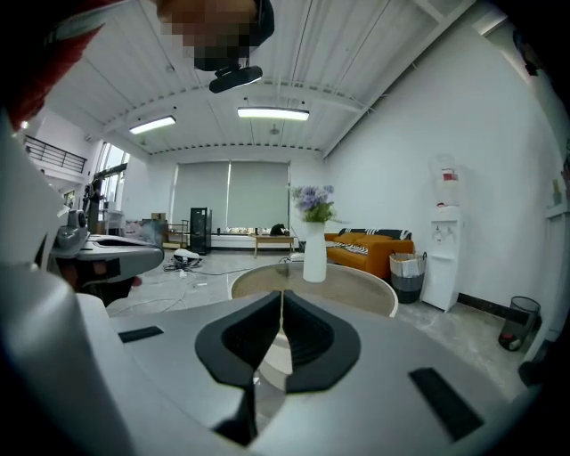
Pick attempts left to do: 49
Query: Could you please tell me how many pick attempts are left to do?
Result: There are 49 pick attempts left to do.
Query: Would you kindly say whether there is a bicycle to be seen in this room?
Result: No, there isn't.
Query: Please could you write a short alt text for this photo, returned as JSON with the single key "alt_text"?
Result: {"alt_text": "Wide-angle view past a gripper's black jaws to a round table with a vase of purple flowers in a bright white room"}
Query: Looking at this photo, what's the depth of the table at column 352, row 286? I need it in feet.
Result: ~1.5 feet.
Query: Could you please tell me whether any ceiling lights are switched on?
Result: Yes, they are on.
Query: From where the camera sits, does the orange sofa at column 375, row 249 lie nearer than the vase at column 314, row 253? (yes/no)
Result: No.
